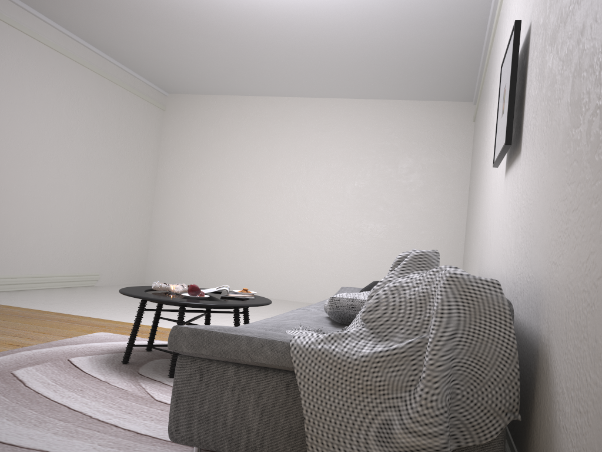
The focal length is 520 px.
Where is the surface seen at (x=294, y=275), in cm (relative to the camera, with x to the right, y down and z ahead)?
(-42, 76, 811)

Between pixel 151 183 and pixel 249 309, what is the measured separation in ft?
11.0

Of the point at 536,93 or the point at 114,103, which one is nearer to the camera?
the point at 536,93

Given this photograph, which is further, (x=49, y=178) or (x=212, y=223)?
(x=212, y=223)

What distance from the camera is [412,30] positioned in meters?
5.49

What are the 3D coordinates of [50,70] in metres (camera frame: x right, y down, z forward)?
(-3.27, -1.88, 6.29)

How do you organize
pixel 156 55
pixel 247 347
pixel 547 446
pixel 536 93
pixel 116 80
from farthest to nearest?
pixel 116 80
pixel 156 55
pixel 536 93
pixel 247 347
pixel 547 446

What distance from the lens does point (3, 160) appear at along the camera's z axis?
5.73 m

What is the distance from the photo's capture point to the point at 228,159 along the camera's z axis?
8.49 meters

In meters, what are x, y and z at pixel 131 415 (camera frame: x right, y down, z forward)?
(-0.81, 0.81, 2.22)

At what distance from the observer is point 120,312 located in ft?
17.1

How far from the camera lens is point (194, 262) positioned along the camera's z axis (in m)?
8.50

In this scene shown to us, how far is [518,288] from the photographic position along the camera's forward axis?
6.67ft

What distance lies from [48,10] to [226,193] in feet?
11.6

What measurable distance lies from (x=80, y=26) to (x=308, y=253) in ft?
14.1

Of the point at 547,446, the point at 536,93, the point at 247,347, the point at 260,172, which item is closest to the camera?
the point at 547,446

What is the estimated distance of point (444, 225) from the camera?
25.1 ft

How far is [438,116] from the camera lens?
779cm

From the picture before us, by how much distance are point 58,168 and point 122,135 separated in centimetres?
141

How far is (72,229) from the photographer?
6889 mm

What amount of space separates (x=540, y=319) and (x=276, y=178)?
696 cm

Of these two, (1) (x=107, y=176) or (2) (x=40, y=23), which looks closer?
(2) (x=40, y=23)

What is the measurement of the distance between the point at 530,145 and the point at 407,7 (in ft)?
11.4
